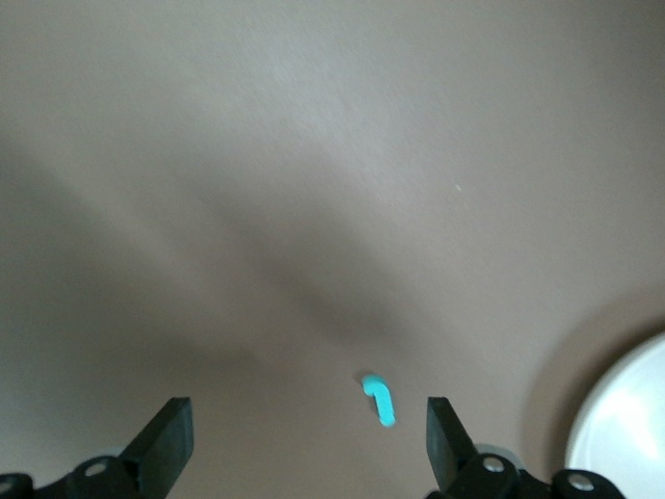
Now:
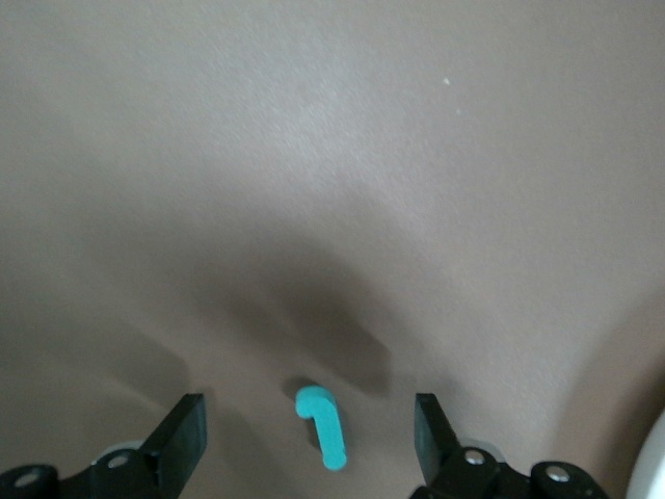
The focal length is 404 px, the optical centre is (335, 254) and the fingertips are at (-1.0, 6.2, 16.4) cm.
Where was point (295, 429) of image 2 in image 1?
[363, 402]
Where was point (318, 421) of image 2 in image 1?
[377, 397]
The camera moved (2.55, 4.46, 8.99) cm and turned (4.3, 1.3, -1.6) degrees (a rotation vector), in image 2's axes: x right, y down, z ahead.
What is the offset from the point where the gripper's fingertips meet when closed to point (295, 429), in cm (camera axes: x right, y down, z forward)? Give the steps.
In image 1: (363, 402)
Lens distortion: small
Corrected for the turn = (363, 402) rotated by (-4.3, -1.3, 1.6) degrees = (350, 438)
Disparity in x = 350 − 295 = 55 px
Pixels from centre = 350 − 335 = 15 px
Depth = (focal length × move right − pixels from centre × move ahead) ÷ disparity = (404 × 2.55 − 15 × 8.99) ÷ 55 = (1030.2 − 134.85) ÷ 55 = 895.35 ÷ 55 = 16.3 cm
Right of the camera = (x − centre x) × depth ÷ focal length = (295 − 335) × 16.3 ÷ 404 = -1.6 cm
Down from the camera = (y − centre y) × depth ÷ focal length = (429 − 254) × 16.3 ÷ 404 = 7.1 cm
Offset = (right, down, depth) − fingertips = (-1.6, 7.1, 16.3) − (-1.0, 6.2, 16.4) = (-0.6, 0.9, -0.1) cm
Is that point where the fingertips would close? yes
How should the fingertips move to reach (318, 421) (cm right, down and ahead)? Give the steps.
In image 1: (377, 397)
Lens distortion: small
Corrected for the turn = (377, 397) rotated by (-4.3, -1.3, 1.6) degrees = (364, 433)
Disparity in x = 364 − 318 = 46 px
Pixels from centre = 364 − 335 = 29 px
Depth = (focal length × move right − pixels from centre × move ahead) ÷ disparity = (404 × 2.55 − 29 × 8.99) ÷ 46 = (1030.2 − 260.71) ÷ 46 = 769.49 ÷ 46 = 16.7 cm
Right of the camera = (x − centre x) × depth ÷ focal length = (318 − 335) × 16.7 ÷ 404 = -0.7 cm
Down from the camera = (y − centre y) × depth ÷ focal length = (421 − 254) × 16.7 ÷ 404 = 6.9 cm
Offset = (right, down, depth) − fingertips = (-0.7, 6.9, 16.7) − (-1.0, 6.2, 16.4) = (0.3, 0.7, 0.3) cm
Is that point where the fingertips would close? yes
